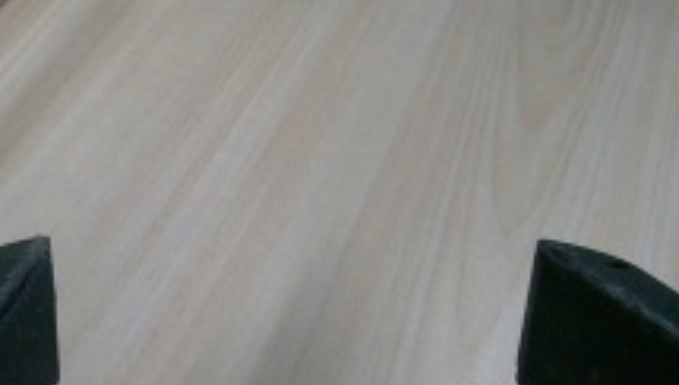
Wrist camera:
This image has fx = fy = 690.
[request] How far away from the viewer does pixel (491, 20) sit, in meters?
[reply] 0.245 meters.
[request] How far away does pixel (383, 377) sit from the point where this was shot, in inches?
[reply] 6.3 inches.
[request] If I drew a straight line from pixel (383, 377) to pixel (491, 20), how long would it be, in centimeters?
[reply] 13.7 centimeters.
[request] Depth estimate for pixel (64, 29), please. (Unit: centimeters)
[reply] 19.1 centimeters.
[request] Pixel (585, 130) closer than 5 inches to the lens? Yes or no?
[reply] No.
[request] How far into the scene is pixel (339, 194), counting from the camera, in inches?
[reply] 7.3 inches.
